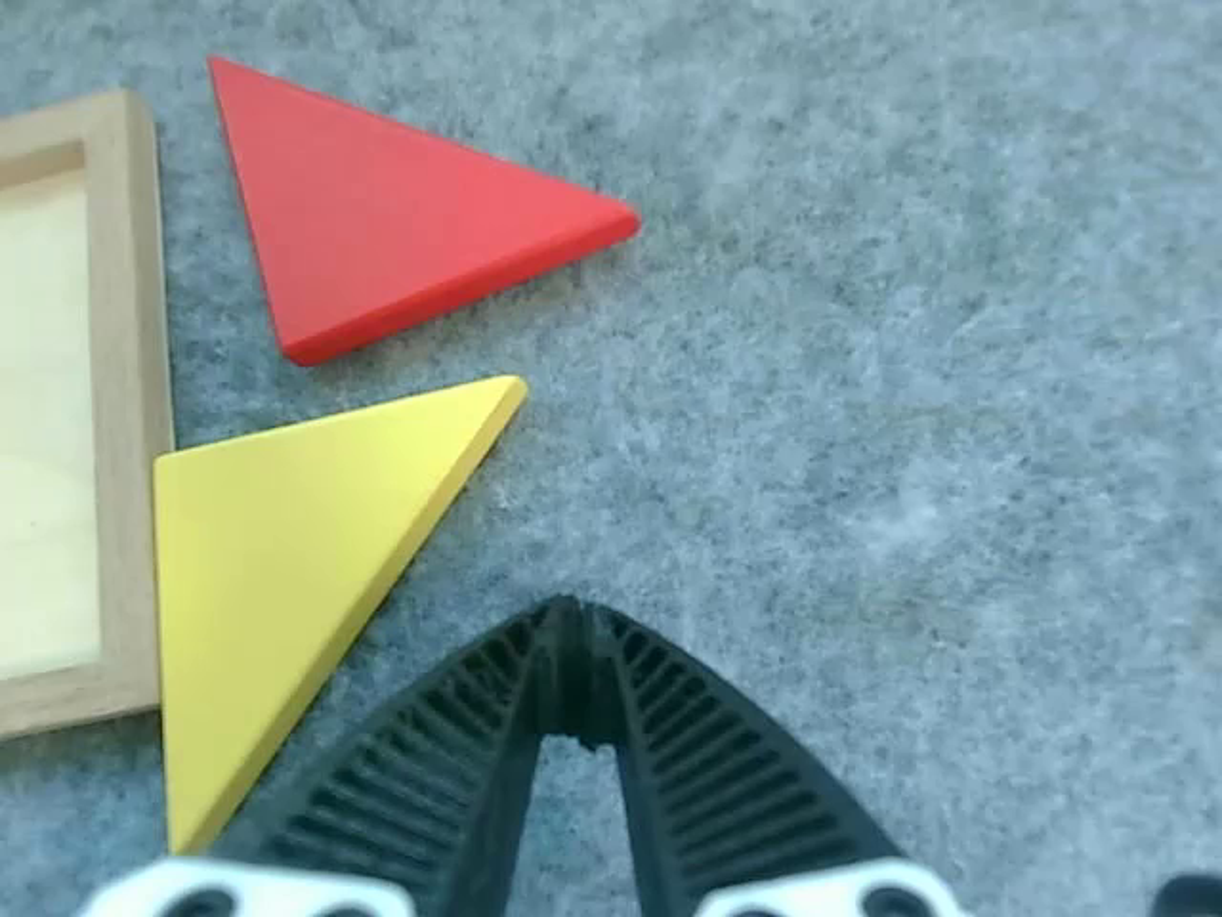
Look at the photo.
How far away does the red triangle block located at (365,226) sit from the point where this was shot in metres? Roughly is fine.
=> About 0.16m
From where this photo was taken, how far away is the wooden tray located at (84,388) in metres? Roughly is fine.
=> About 0.16m
